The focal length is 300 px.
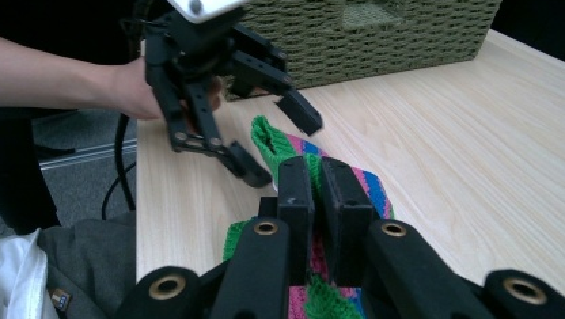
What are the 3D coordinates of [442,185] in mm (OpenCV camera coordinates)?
(148, 24, 272)

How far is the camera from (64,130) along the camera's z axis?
140.9 cm

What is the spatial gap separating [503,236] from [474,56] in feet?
1.06

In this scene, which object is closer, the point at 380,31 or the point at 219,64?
the point at 219,64

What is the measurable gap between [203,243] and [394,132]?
0.23 metres

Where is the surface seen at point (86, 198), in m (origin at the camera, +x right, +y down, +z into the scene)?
(-0.762, 0.153, 1.139)

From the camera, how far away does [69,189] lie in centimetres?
117.2

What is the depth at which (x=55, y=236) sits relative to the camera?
35.0 centimetres

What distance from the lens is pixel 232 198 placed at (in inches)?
10.36

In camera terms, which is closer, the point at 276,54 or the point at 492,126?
the point at 276,54

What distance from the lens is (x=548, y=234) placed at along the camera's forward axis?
23.5cm

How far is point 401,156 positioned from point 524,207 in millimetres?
109

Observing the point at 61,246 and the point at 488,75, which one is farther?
the point at 488,75

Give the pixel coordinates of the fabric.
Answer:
(371, 182)

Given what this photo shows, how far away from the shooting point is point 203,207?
10.11 inches

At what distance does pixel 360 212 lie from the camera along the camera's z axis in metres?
0.07

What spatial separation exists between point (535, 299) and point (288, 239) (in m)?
0.05

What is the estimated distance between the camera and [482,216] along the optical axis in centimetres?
24.7
